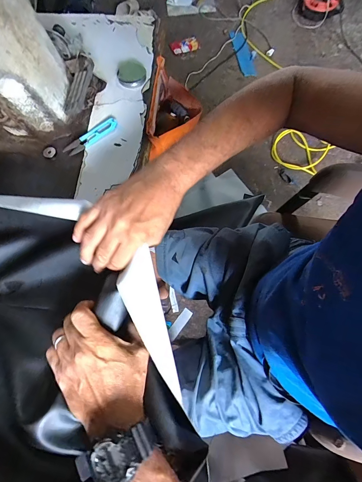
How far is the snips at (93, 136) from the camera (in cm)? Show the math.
Edge pixels: (64, 153), (115, 118)
Actual size: about 10.7 cm
Size in pixels = sqrt((115 - 64)^2 + (153 - 118)^2) = 62 px
Focal length: about 270 px
Distance = focal length * actual size / size in pixels = 270 * 10.7 / 62 = 46.6 cm
